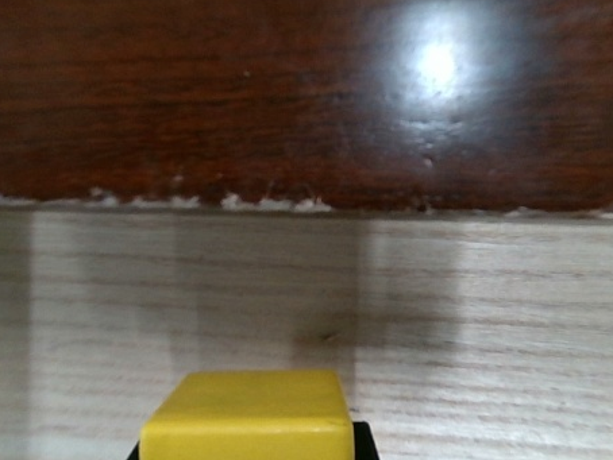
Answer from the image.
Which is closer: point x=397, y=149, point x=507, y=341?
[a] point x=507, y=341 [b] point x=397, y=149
[b] point x=397, y=149
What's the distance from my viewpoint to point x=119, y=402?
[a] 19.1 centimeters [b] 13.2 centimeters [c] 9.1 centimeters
[a] 19.1 centimeters
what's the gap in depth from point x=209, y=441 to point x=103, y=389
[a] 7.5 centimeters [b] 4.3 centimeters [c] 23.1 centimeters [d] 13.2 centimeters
[a] 7.5 centimeters
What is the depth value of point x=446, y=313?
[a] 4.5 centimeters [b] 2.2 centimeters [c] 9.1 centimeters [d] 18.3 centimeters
[d] 18.3 centimeters
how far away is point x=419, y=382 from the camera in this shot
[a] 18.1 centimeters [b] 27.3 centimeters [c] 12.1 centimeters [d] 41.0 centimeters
[a] 18.1 centimeters
